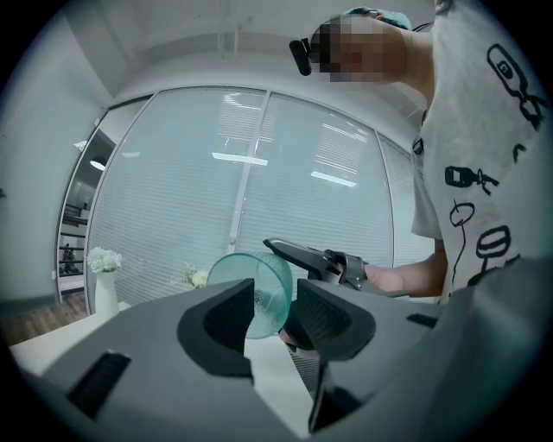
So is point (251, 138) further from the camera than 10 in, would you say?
yes
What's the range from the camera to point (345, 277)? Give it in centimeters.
The camera is 14.1 cm from point (345, 277).
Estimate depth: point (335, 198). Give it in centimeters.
The camera is 72.9 cm from point (335, 198).
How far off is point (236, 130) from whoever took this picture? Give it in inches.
Roughly 27.5 in from the viewpoint.
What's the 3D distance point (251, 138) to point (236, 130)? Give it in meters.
roughly 0.119 m
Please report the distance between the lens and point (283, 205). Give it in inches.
The depth is 26.1 in.
